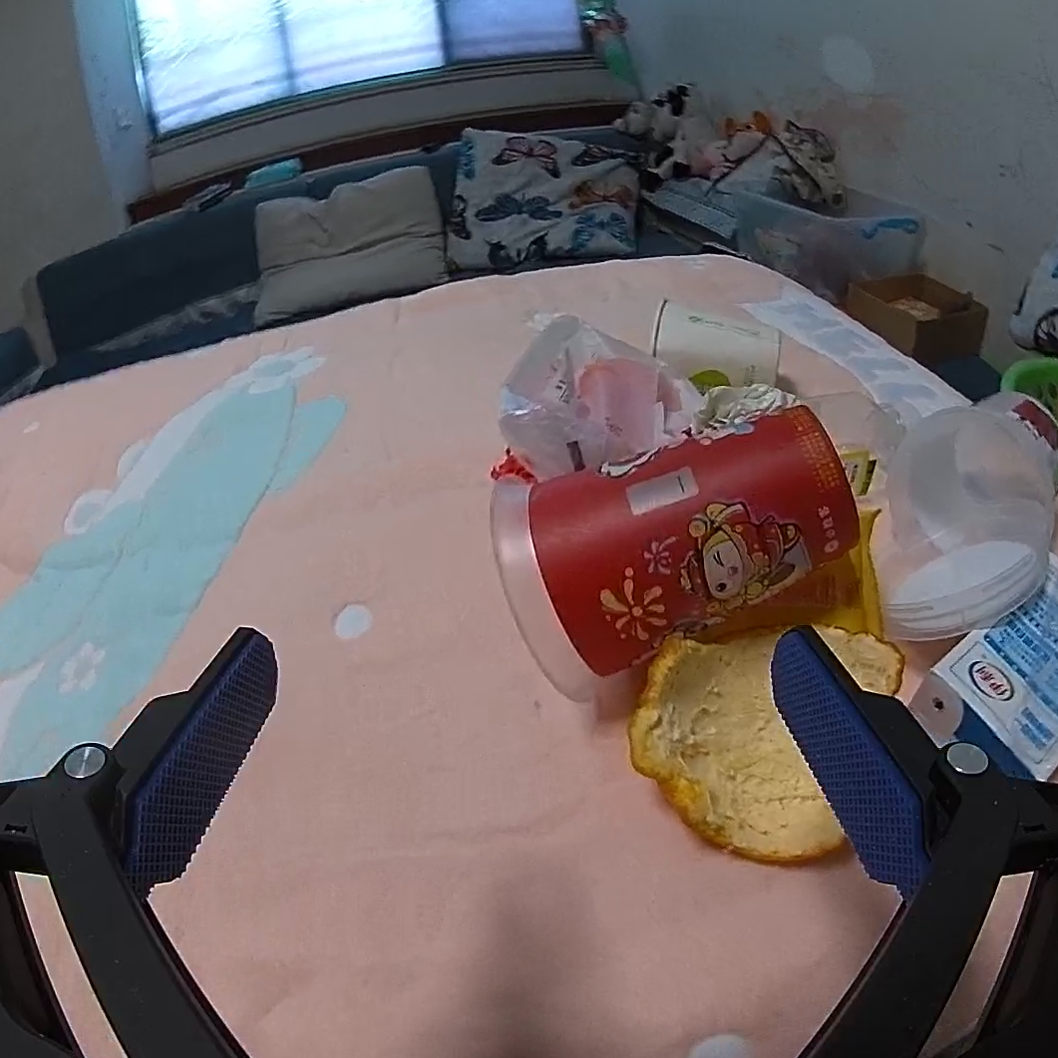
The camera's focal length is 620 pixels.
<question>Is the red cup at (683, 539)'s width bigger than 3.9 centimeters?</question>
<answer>Yes.</answer>
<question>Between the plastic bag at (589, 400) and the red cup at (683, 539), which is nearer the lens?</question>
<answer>Between the red cup at (683, 539) and the plastic bag at (589, 400), the one closer to the camera is the red cup.</answer>
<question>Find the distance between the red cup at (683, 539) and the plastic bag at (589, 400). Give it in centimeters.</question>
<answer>Measured point to point, the red cup at (683, 539) and the plastic bag at (589, 400) are 12.3 centimeters apart.</answer>
